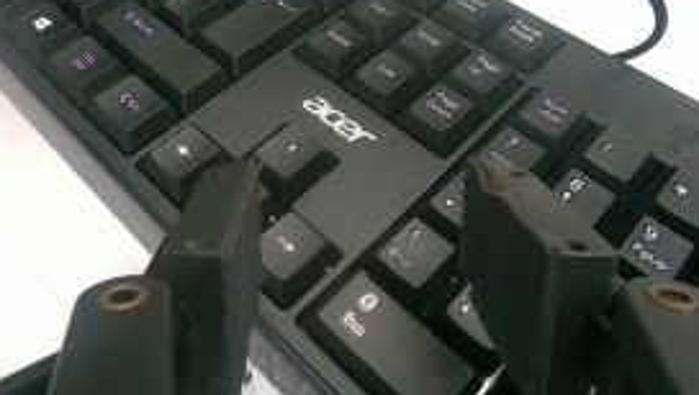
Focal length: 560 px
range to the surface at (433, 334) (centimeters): 11.8
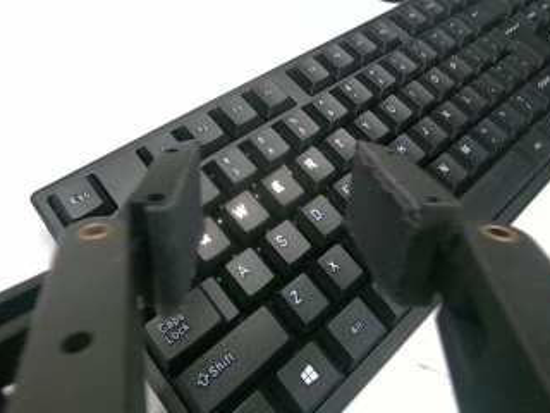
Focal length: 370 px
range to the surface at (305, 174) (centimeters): 15.7
